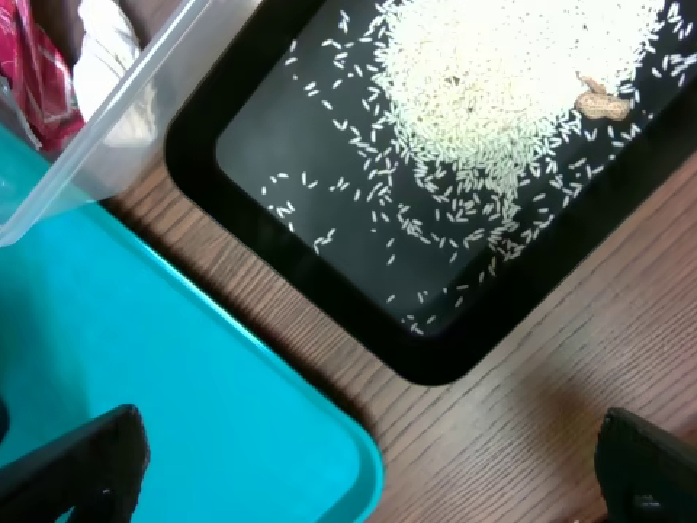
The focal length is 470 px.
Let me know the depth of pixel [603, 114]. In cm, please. It's roughly 23.7 cm from the lens.
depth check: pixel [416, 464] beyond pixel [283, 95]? Yep.
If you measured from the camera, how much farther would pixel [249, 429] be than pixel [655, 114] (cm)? My estimate is 5.7 cm.
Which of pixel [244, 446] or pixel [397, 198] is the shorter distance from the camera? The nearer one is pixel [397, 198].
